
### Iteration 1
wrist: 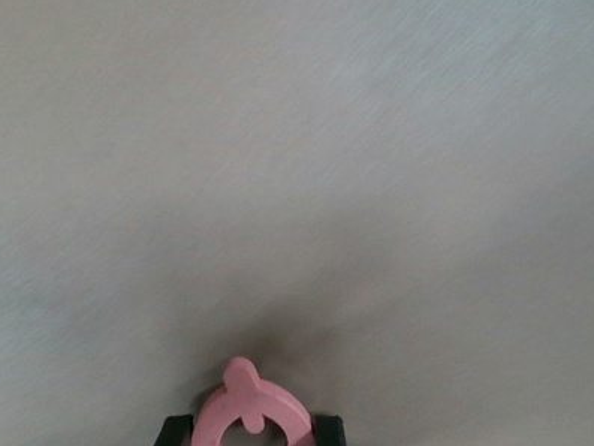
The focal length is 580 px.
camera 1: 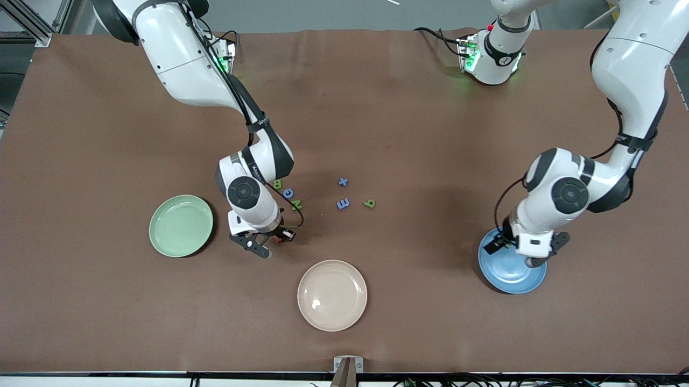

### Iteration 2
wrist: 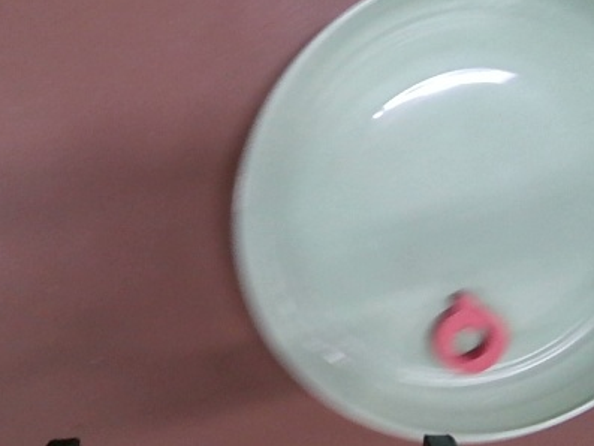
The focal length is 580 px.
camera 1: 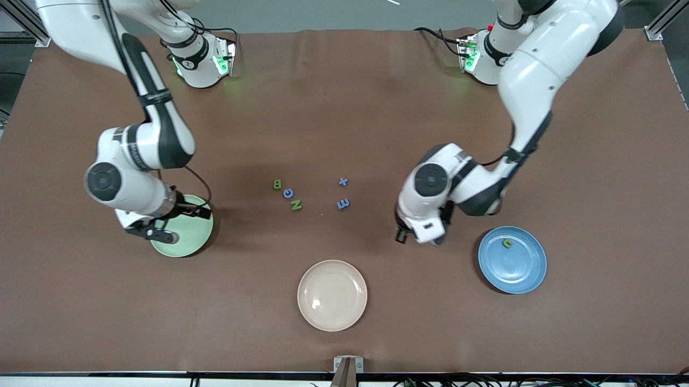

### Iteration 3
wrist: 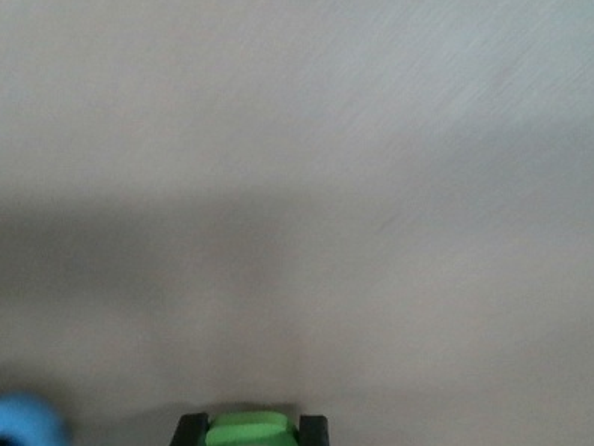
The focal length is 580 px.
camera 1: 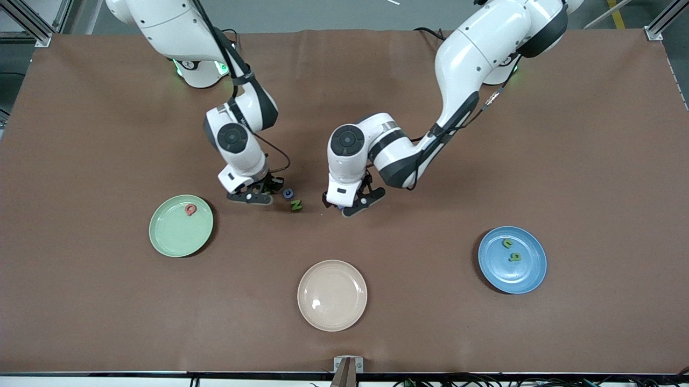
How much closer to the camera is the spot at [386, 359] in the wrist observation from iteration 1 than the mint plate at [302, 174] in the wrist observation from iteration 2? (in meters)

0.085 meters.

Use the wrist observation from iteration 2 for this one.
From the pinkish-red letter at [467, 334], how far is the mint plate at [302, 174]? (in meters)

0.106 meters.

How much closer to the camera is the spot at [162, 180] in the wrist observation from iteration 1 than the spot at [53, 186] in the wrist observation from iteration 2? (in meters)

0.093 meters.

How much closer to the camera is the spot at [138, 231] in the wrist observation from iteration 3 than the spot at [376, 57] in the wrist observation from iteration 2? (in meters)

0.077 meters.

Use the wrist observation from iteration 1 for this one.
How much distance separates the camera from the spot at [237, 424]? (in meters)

0.156 meters.

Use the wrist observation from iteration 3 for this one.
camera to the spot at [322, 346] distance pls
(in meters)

0.165 meters.

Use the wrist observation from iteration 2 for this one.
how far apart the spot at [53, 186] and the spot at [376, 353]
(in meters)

0.162 meters.

